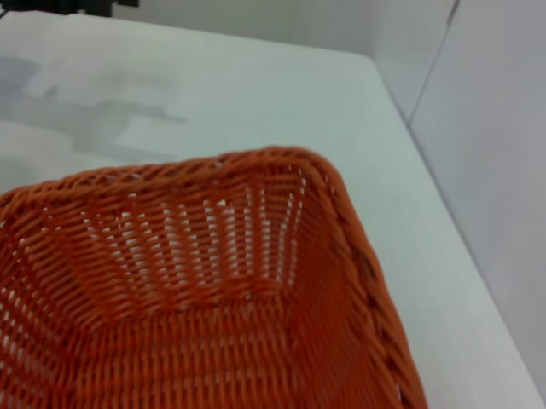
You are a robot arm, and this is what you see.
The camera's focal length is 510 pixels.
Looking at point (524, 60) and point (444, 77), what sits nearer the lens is point (524, 60).
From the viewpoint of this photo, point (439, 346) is 0.36 meters away.
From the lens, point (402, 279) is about 0.40 meters away.
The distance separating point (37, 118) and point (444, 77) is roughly 0.39 meters.
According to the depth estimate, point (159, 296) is 0.34 meters from the camera.
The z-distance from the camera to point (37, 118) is 0.50 meters.
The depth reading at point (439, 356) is 0.36 meters.
